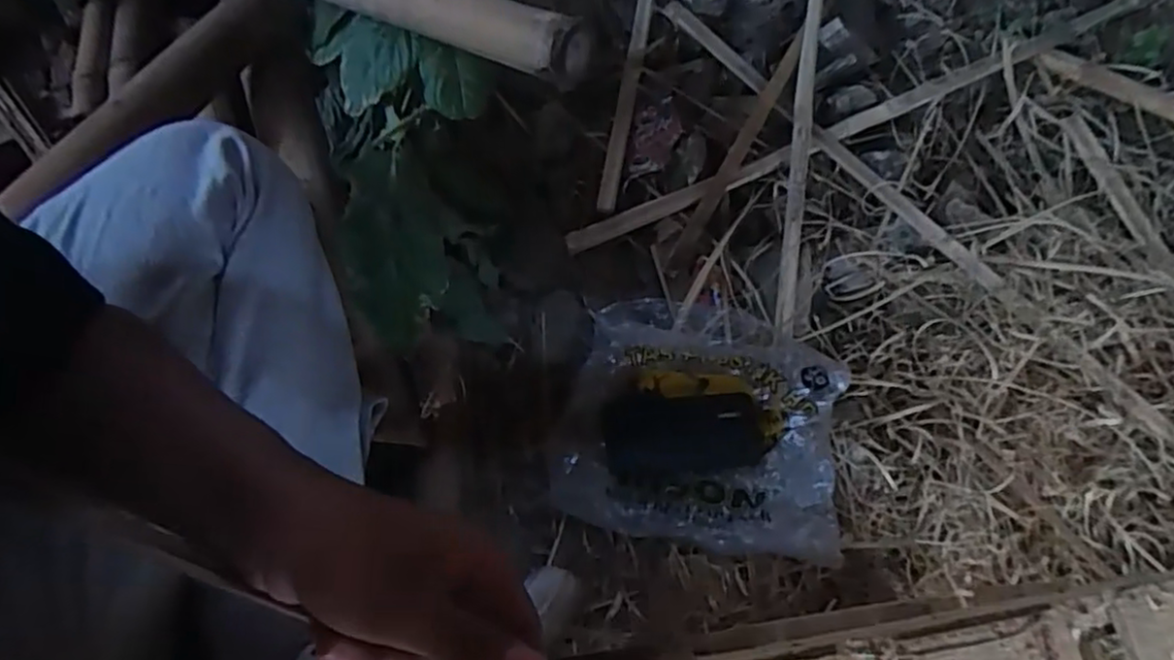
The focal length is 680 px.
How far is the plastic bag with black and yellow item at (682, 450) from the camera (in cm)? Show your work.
Endpoints: (550, 457), (833, 457)
Real size ≈ 29.8 cm
Size in the image = 833 − 550 = 283 px
Distance from the camera = focal length × real size / size in the image = 680 × 29.8 / 283 = 71.6 cm
